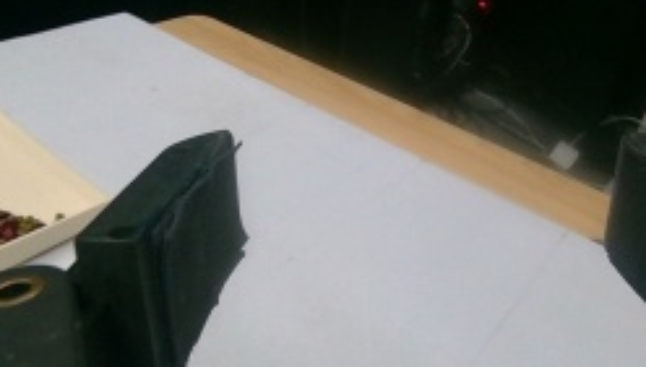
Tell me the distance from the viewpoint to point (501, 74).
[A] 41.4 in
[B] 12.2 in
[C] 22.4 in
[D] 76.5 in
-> [D] 76.5 in
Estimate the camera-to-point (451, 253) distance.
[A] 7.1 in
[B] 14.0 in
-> [B] 14.0 in
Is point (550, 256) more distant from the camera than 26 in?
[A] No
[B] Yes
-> [A] No
